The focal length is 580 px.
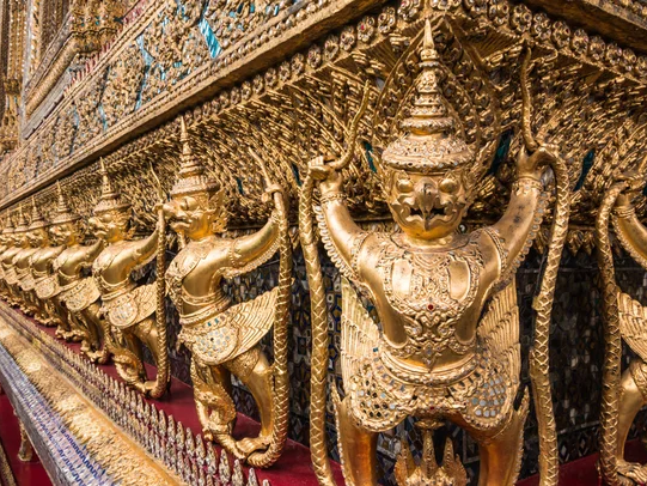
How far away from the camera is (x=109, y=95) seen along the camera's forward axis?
2051mm

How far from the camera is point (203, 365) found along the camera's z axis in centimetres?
114

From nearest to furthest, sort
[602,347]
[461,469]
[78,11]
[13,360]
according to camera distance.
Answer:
[461,469] < [602,347] < [13,360] < [78,11]

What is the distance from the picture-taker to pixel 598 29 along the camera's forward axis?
0.88 meters

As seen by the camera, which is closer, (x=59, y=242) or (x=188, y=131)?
(x=188, y=131)

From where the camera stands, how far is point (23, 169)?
4526mm

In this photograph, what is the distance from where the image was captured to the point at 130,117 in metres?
1.76

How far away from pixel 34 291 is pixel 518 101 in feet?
8.85

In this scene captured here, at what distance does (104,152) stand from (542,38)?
66.7 inches

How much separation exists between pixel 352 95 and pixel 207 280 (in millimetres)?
458

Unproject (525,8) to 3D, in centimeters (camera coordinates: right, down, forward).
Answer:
(26, -30, 77)

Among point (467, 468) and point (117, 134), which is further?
point (117, 134)

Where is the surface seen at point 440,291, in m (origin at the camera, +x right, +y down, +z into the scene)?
(0.14, 0.06, 0.70)

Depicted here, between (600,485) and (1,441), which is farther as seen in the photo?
(1,441)

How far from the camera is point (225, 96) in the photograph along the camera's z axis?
1.22 metres

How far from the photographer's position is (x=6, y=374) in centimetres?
223

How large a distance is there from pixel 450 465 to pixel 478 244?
0.31 metres

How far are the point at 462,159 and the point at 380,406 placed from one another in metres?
0.33

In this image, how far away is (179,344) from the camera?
65.3 inches

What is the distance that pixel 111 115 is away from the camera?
2.02m

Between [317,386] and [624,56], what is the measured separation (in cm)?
71

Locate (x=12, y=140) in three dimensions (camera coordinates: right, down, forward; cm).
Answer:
(-353, -116, 657)

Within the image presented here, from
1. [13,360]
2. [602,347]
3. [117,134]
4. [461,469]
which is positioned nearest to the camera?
[461,469]
